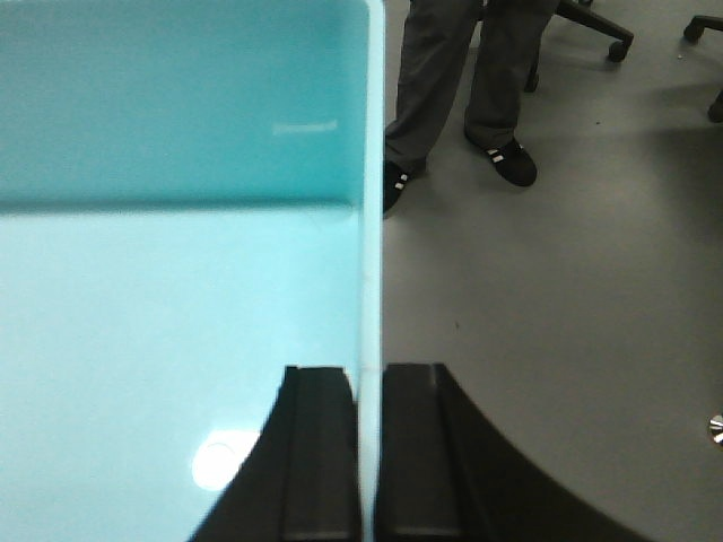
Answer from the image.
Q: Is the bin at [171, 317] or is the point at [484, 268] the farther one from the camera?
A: the point at [484, 268]
